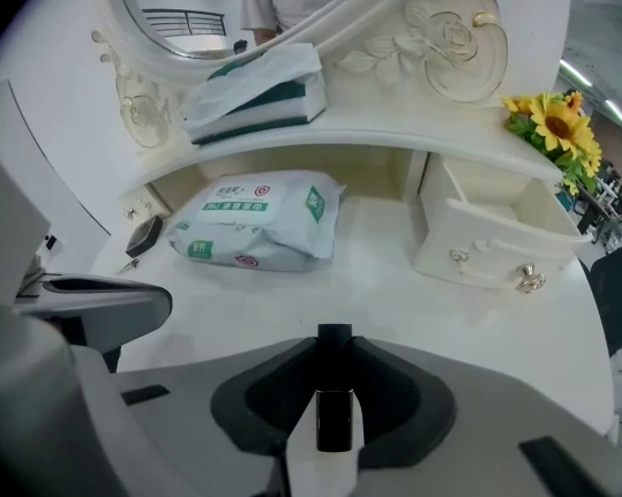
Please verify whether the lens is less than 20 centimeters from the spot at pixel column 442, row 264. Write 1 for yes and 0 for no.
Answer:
1
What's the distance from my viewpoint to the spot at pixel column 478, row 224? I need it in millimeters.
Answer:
75 millimeters from the camera.
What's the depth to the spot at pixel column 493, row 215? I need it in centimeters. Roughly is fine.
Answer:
Depth: 7 centimeters.
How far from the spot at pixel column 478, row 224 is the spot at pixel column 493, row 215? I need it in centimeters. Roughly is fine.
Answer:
Looks like 1 centimeter.
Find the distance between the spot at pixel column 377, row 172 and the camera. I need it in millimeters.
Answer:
Roughly 237 millimeters from the viewpoint.
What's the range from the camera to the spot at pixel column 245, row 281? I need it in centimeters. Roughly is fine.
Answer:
The spot at pixel column 245, row 281 sits about 16 centimeters away.
